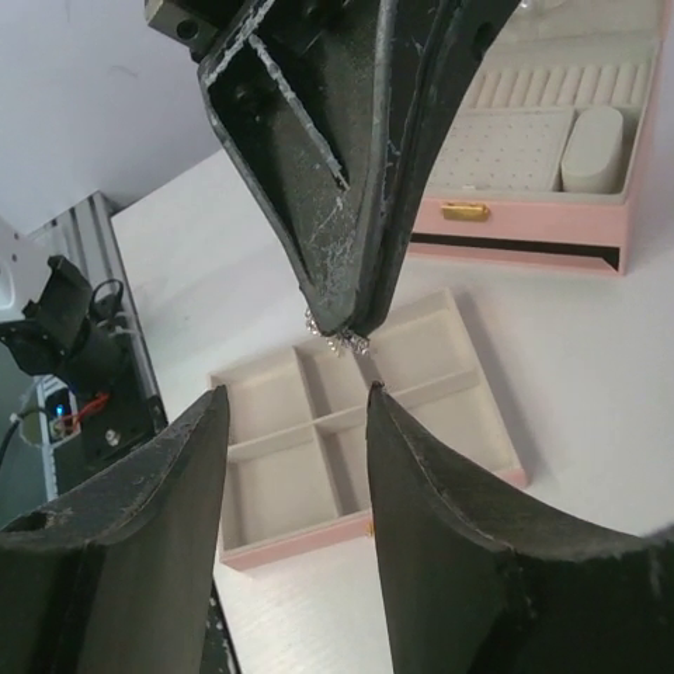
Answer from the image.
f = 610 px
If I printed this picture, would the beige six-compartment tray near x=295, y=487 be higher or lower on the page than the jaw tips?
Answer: lower
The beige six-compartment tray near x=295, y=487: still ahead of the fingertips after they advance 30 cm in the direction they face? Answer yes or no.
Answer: no
